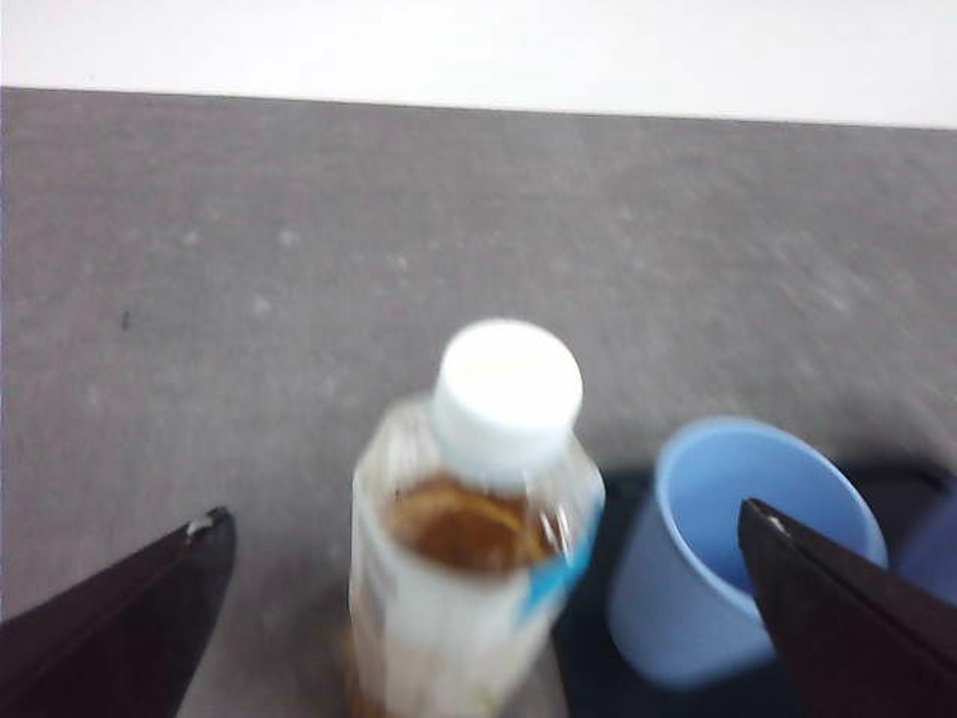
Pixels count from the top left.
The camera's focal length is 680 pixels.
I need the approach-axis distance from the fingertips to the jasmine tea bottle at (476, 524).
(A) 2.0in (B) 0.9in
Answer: (B) 0.9in
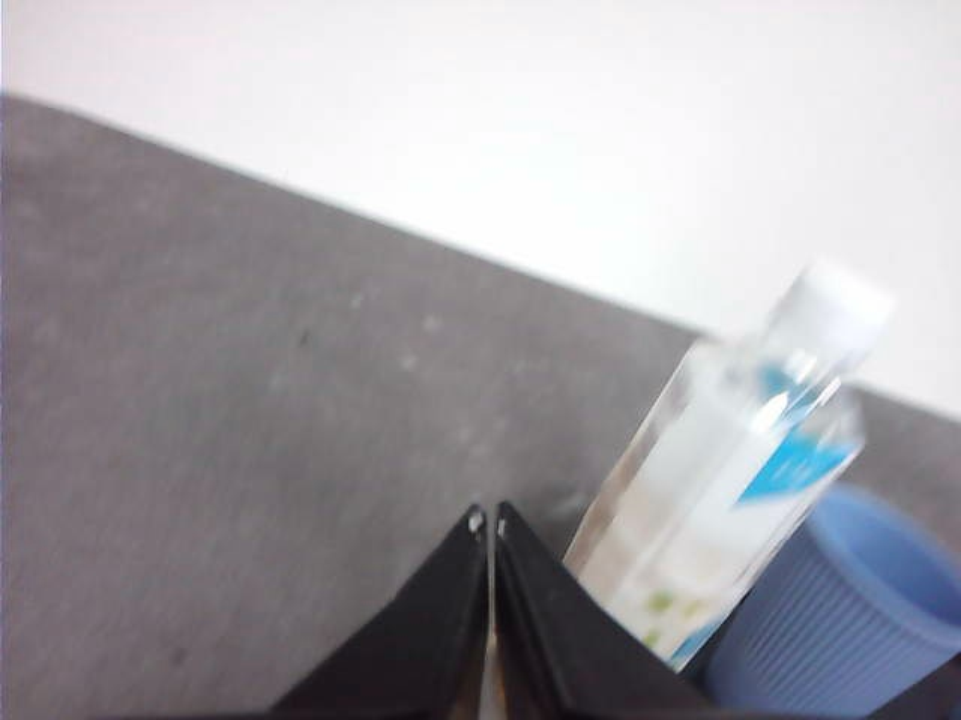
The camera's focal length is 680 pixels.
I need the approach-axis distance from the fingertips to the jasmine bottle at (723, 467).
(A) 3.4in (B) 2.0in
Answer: (A) 3.4in
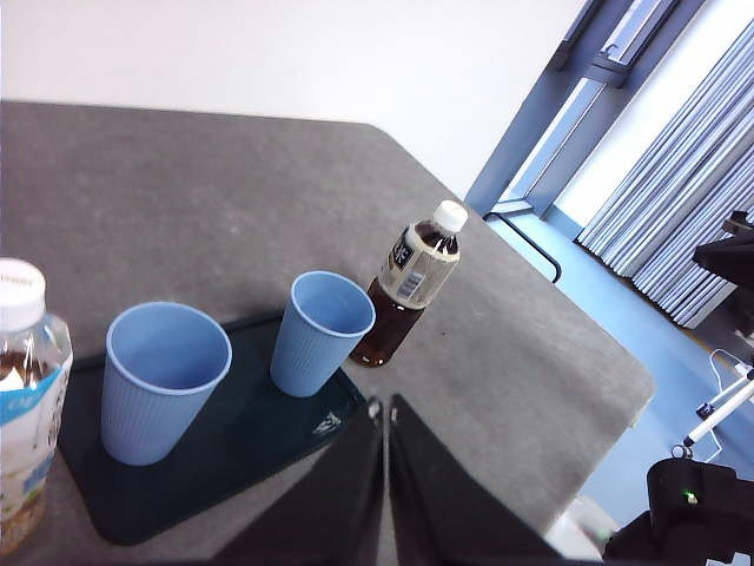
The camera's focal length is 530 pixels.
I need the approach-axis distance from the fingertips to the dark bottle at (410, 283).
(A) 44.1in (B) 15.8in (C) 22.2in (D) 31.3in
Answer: (B) 15.8in
